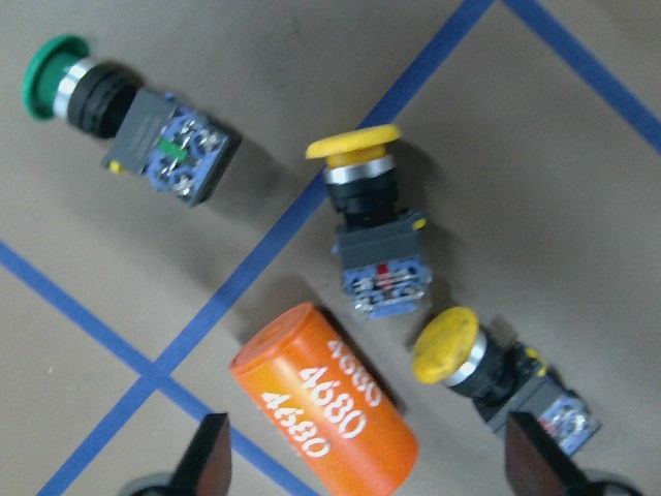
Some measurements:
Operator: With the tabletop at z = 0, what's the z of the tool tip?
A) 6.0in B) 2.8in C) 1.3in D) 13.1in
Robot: B
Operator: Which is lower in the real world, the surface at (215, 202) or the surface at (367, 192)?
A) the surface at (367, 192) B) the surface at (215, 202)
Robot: B
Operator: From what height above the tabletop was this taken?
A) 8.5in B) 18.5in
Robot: A
